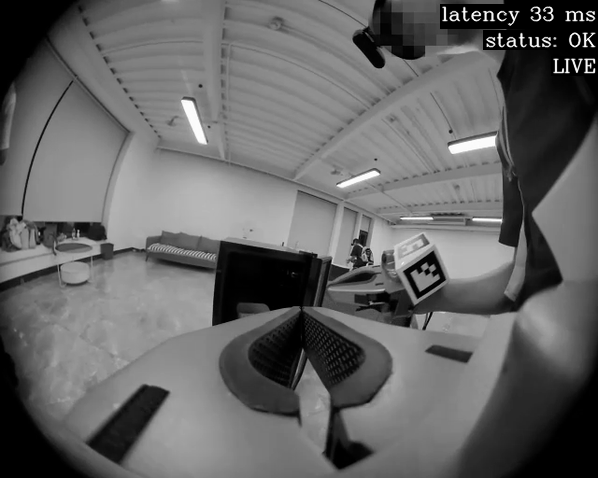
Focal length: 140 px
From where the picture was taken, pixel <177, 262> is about 2.5m away.
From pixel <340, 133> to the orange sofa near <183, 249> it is 4.0m.
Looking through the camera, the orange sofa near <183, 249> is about 2.8m away.
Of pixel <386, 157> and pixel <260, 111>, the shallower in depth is pixel <260, 111>.
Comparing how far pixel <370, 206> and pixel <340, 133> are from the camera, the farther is pixel <370, 206>.
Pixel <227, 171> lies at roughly 3.4m from the camera.
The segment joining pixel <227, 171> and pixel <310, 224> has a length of 3.0m.
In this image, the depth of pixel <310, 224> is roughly 4.6m.
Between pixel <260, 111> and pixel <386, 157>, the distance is 2.5m.
